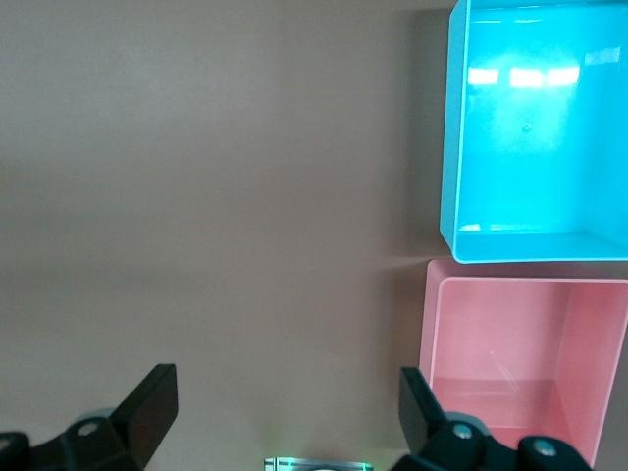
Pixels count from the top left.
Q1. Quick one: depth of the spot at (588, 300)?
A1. Roughly 54.5 cm.

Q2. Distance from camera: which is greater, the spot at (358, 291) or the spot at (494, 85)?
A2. The spot at (358, 291).

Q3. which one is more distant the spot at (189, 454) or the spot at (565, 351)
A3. The spot at (189, 454).

